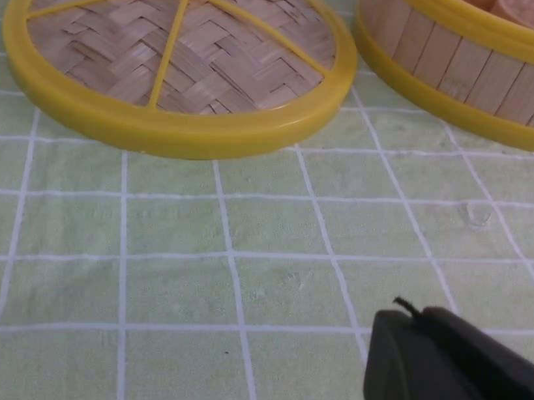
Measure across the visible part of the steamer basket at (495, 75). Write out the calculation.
True size ≈ 6.6 cm
Edges: (450, 122), (507, 22)
Size in the image = √((507 − 450)² + (122 − 22)²) = 115 px
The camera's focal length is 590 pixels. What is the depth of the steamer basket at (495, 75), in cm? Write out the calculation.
Distance = focal length × true size / size in the image = 590 × 6.6 / 115 = 33.9 cm
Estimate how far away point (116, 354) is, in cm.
22.9
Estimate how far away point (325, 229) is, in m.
0.29
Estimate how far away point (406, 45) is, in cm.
36.5
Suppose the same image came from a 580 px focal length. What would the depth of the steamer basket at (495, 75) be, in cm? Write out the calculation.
Distance = focal length × true size / size in the image = 580 × 6.6 / 115 = 33.3 cm
